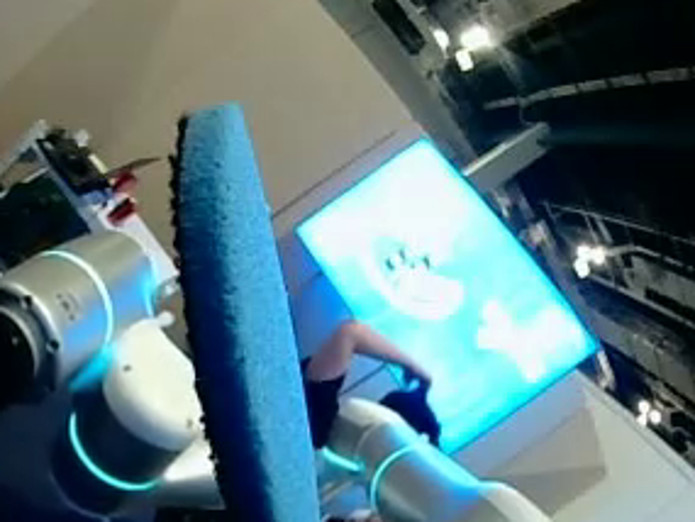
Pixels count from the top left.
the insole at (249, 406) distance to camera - 6 centimeters
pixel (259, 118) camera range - 220 centimeters
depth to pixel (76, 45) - 207 centimeters
